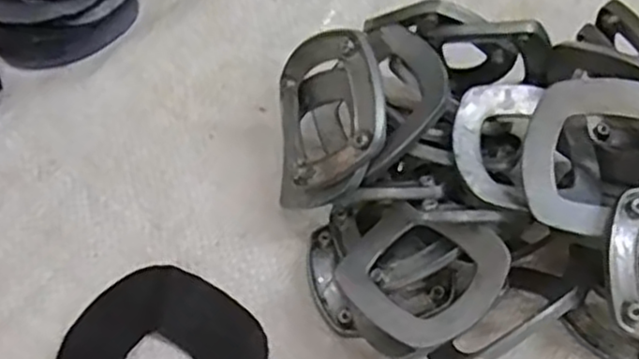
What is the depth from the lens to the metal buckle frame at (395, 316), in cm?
27.6
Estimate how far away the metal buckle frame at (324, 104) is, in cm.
30.1
